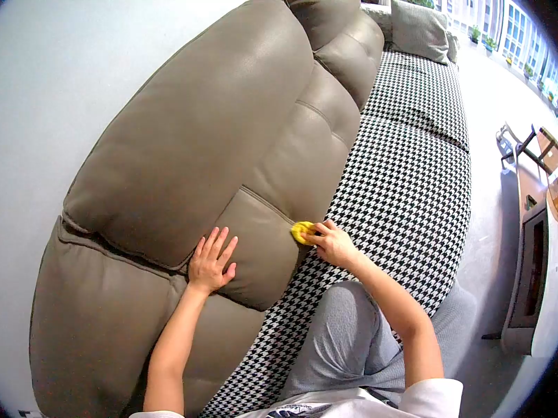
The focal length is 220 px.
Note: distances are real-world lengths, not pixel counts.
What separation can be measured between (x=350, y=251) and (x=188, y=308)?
393 millimetres

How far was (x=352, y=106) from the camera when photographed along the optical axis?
2.206ft

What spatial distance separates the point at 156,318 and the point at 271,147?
0.46m

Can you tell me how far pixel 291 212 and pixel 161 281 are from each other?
0.36 m

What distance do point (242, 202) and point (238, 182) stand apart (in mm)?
49

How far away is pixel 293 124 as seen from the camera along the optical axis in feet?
1.70

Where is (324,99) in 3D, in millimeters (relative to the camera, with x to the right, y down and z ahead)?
(143, -329, 582)

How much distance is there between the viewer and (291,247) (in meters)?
0.56

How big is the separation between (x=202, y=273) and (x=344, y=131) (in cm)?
57.8

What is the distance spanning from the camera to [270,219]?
0.53 metres

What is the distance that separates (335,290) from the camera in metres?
0.46

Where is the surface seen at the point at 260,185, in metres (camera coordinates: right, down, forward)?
(-0.042, -0.055, 0.499)

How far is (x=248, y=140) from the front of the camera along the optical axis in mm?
453

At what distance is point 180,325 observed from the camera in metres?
0.38

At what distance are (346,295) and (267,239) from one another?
239 mm

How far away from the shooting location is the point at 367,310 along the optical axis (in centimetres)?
41.1

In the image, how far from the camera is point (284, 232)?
54.6cm

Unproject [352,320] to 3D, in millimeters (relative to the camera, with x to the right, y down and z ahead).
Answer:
(166, 243, 407)
